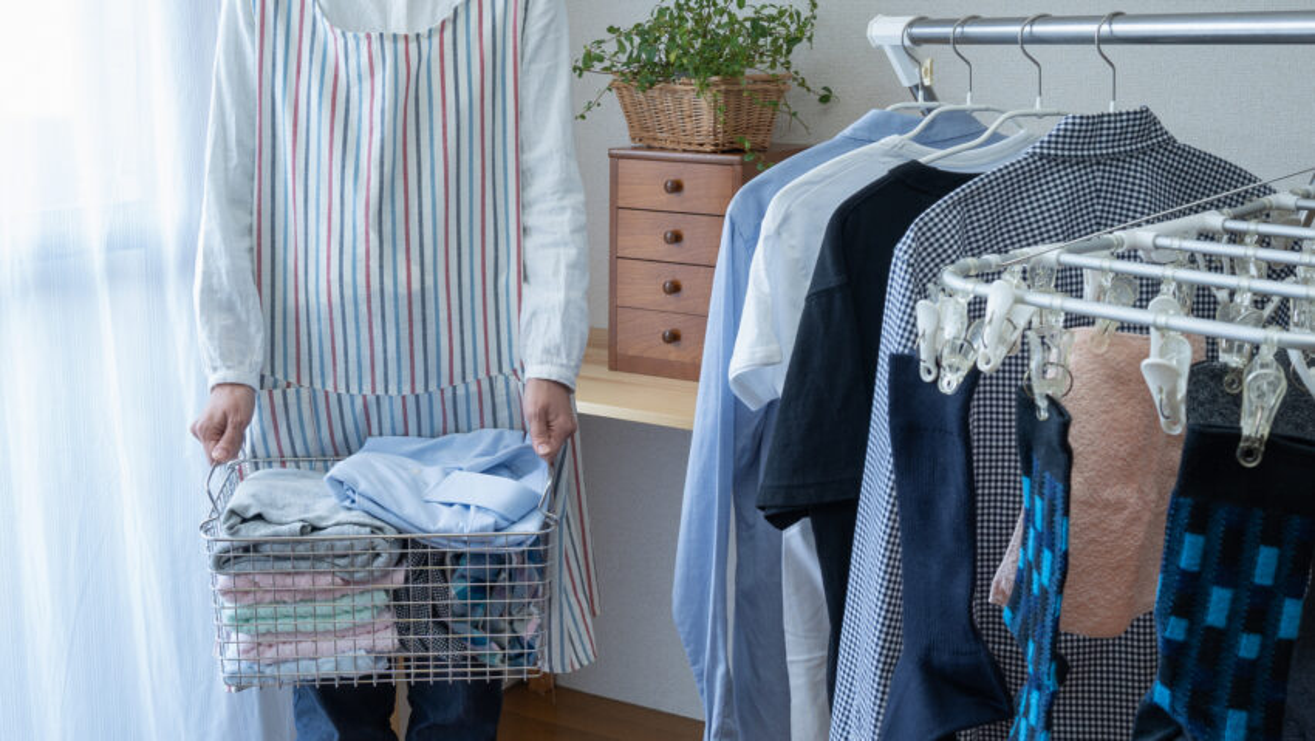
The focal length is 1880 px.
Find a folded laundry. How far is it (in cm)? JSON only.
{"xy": [447, 484], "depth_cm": 217.6}
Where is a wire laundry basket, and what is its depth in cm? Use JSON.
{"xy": [375, 600], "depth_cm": 215.6}
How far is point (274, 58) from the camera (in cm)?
230.4
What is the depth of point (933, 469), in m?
1.63
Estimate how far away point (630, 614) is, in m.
3.39
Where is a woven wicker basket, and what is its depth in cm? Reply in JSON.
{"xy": [701, 115], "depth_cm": 267.0}
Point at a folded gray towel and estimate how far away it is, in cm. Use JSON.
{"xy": [297, 519], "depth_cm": 212.7}
